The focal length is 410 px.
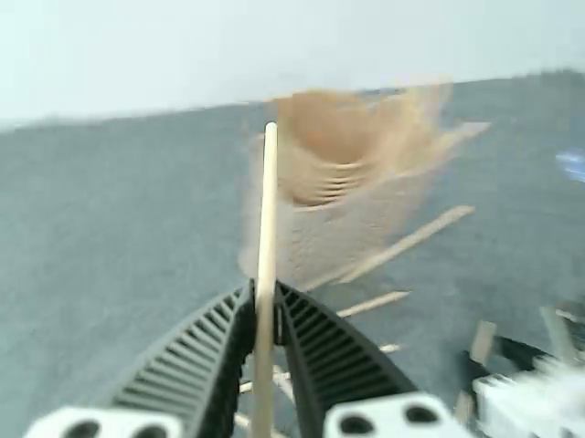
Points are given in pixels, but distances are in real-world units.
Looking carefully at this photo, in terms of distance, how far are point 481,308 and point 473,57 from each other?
1.326ft

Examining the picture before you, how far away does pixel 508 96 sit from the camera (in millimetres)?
565

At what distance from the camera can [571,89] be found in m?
0.605

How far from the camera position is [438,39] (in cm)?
58.9

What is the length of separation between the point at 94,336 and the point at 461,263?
13.78 inches

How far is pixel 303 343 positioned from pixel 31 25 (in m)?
0.494

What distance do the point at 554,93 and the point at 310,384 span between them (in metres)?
0.664

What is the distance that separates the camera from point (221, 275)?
1.239 ft

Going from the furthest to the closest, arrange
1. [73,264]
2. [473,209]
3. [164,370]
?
[473,209] → [73,264] → [164,370]

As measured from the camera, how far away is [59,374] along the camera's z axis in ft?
1.048

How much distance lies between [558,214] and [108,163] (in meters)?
0.508

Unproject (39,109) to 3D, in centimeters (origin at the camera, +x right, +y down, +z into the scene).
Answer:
(-30.4, -13.1, 52.1)

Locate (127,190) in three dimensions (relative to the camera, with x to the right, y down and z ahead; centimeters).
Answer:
(-15.1, -2.3, 40.3)

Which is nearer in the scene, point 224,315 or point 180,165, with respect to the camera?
point 224,315

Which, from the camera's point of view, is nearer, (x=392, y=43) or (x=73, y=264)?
(x=73, y=264)

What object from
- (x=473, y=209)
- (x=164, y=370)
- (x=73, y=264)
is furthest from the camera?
(x=473, y=209)

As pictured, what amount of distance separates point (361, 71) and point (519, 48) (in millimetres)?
250

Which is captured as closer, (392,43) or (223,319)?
(223,319)

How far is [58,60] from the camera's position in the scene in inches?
18.84

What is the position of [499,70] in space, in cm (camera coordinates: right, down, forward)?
(34.3, -22.7, 66.2)

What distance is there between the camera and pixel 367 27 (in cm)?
54.9

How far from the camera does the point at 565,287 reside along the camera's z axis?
1.464 ft

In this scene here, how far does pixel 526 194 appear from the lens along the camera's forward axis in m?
0.491
